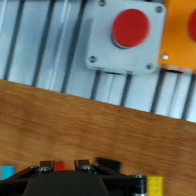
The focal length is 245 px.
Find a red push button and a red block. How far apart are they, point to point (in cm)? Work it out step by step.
Red push button: at (129, 27), depth: about 22.4 cm
Red block: at (60, 165), depth: about 32.1 cm
Offset in the image plane: about 16.5 cm
Depth offset = 32.1 - 22.4 = 9.7 cm
Total distance = sqrt(offset in the image plane^2 + depth offset^2) = sqrt(16.5^2 + 9.7^2) = 19.1 cm
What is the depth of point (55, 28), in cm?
32.6
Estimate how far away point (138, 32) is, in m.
0.224
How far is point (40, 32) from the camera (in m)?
0.328
